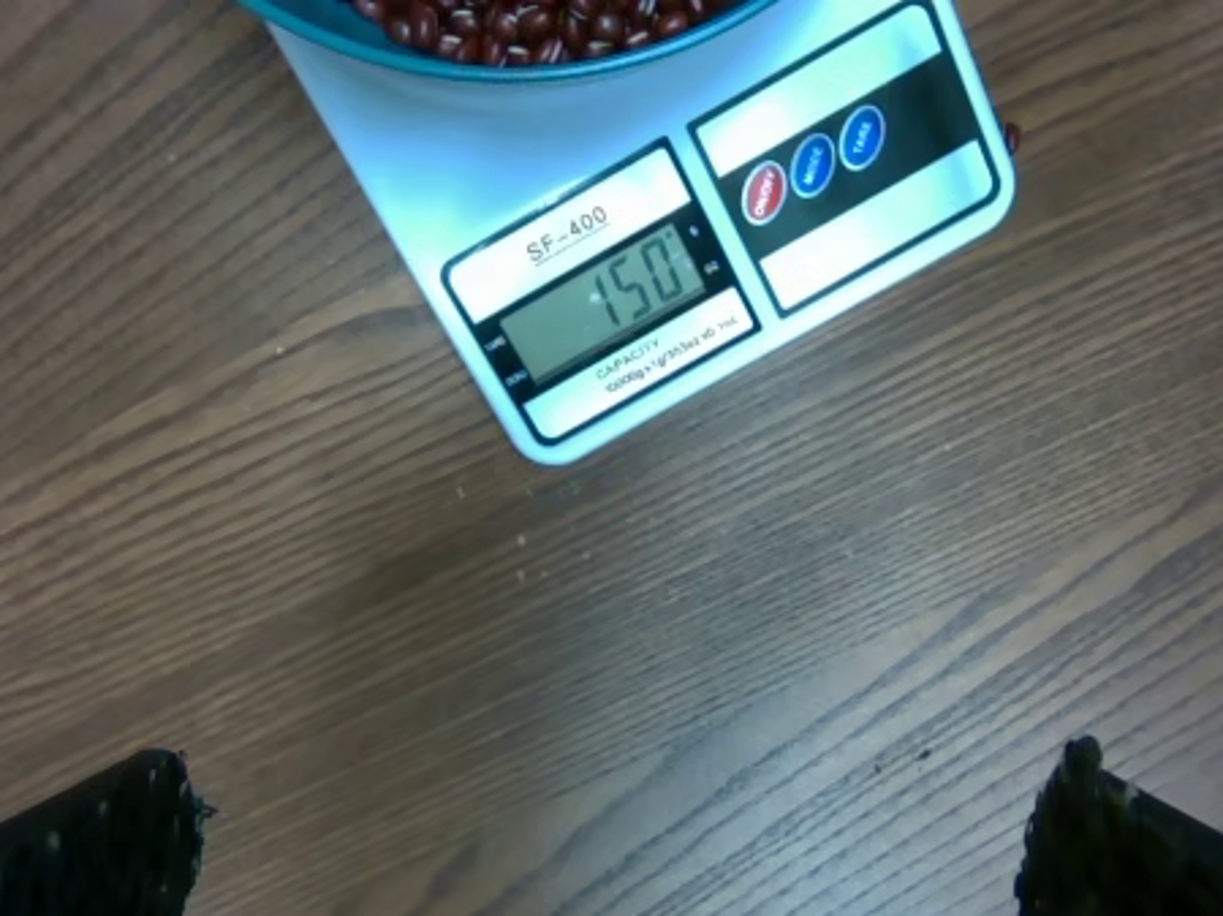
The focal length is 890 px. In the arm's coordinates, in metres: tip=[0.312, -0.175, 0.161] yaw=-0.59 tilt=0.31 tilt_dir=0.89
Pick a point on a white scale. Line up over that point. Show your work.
White scale: pixel (713, 245)
Going straight down, the gripper lands at: (610, 522)
Error right in the image ≈ 0.027 m
Error up in the image ≈ 0.077 m
Image right, in the arm's axes = (cos(yaw), sin(yaw)) = (cos(-0.59), sin(-0.59)) = (0.831, -0.556)
Image up, in the arm's axes = (-sin(yaw), cos(yaw)) = (0.556, 0.831)
Move = error right × image right + error up × image up = 0.027 × (0.831, -0.556) + 0.077 × (0.556, 0.831) = (0.065, 0.049) m
New position = tip + move = (0.312, -0.175) + (0.065, 0.049) = (0.377, -0.126) m
Distance to move = √(0.065² + 0.049²) = 0.081 m
Lined up before moving (within 0.02 m)? 0.081 ≥ 0.02, so no
